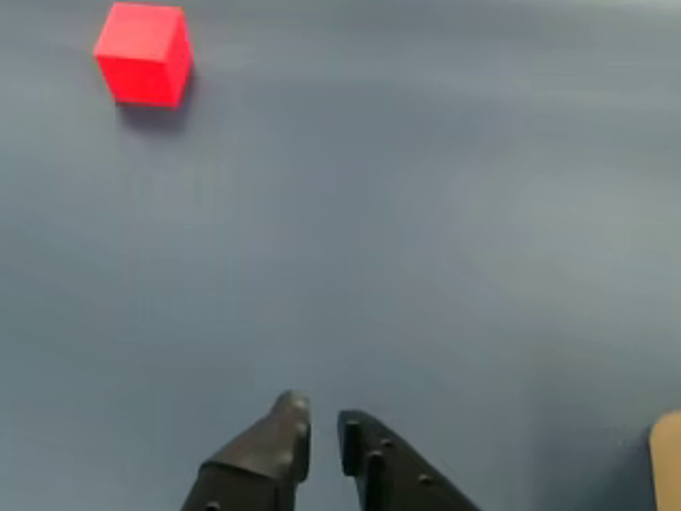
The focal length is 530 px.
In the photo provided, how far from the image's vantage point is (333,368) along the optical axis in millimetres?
220

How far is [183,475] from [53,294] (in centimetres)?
9.1

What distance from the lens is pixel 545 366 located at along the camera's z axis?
9.12 inches

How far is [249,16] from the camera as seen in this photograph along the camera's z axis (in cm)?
26.0

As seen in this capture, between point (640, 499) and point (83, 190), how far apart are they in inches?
9.78

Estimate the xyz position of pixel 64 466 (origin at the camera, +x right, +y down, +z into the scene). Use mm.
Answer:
(-105, 81, 194)

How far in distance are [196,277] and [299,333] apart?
0.161ft

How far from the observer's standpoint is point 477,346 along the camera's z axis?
0.23 meters

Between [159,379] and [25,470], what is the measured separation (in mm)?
60

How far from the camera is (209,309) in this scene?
219mm

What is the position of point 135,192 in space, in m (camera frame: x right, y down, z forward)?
(-0.093, -0.028, 0.229)

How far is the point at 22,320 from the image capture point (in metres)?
0.21

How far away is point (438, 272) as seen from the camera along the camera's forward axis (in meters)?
0.24

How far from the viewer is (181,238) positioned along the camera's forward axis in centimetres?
22.6

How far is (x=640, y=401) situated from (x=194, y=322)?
0.568 feet

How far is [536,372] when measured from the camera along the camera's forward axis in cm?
23.1

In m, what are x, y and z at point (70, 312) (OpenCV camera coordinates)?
(-0.113, 0.025, 0.211)

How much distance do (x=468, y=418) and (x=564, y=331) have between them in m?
0.05
